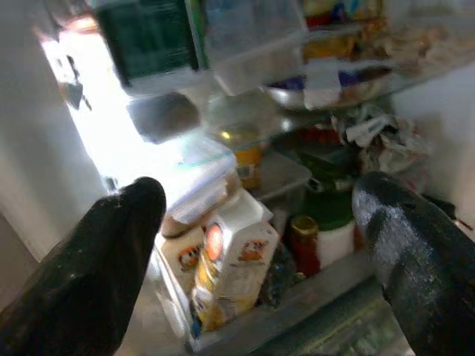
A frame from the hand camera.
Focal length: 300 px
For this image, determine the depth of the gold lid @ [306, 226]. 43.0 centimetres.
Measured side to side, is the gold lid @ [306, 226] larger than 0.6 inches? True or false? True.
